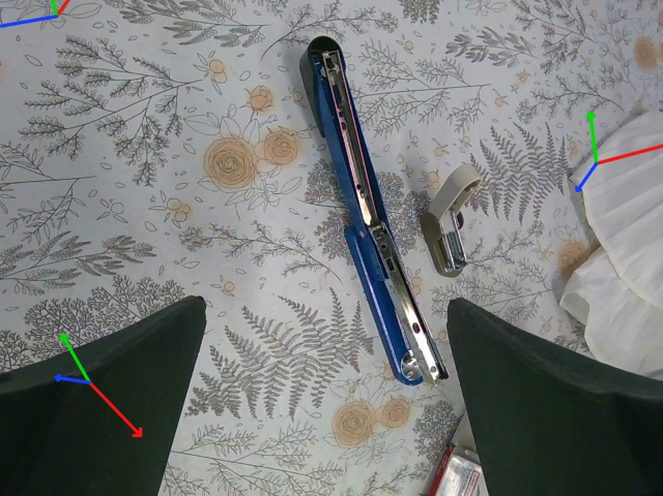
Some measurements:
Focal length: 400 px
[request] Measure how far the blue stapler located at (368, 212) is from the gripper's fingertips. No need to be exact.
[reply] 17 cm.
